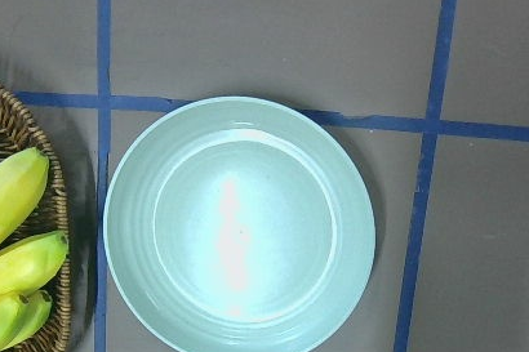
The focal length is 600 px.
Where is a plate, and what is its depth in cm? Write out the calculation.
Location: (239, 224)
Endpoints: (103, 232), (374, 232)
Size in the image = 374 − 103 = 271 px
Physical size ≈ 19.5 cm
Distance from the camera = focal length × physical size / size in the image = 600 × 19.5 / 271 = 43.2 cm
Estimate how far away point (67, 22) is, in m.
0.437
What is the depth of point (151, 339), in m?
0.483
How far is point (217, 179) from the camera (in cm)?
43.8
